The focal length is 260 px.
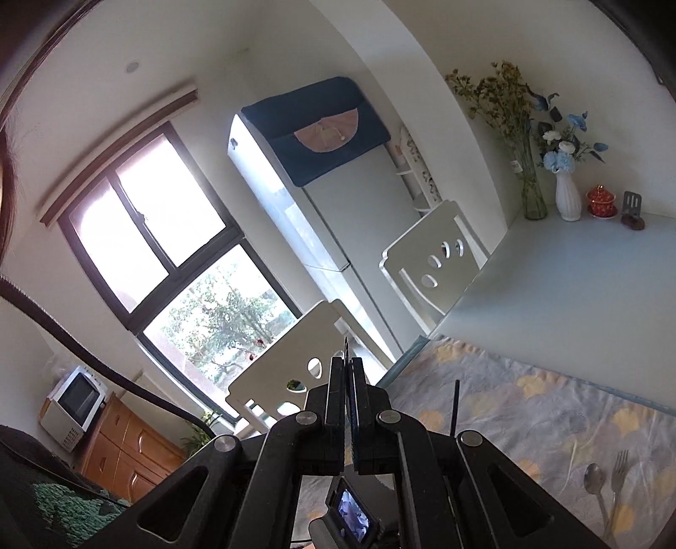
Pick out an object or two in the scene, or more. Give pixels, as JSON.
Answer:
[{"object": "spoon", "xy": [594, 477]}, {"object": "fork", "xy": [619, 469]}, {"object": "window", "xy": [169, 254]}]

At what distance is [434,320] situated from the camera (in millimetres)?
680

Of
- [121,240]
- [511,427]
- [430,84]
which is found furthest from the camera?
[121,240]

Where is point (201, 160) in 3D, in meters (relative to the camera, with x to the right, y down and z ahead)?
(-0.871, -0.876, 1.305)

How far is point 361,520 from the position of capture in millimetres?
189

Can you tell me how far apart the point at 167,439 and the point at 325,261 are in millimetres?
1571

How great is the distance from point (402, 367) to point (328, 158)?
0.853 meters

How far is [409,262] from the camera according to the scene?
674mm

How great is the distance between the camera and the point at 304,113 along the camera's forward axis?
84.9 centimetres

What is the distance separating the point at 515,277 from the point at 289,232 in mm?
1109

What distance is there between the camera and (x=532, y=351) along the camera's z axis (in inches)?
14.75

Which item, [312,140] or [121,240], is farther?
[121,240]

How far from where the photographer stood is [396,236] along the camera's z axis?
1.191m

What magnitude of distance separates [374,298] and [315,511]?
0.968 m

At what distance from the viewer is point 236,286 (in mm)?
1626

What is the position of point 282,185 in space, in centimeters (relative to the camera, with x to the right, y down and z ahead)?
(-22.6, -44.9, 94.2)

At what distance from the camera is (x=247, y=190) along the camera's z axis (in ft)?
4.782

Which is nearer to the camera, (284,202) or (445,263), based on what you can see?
(445,263)
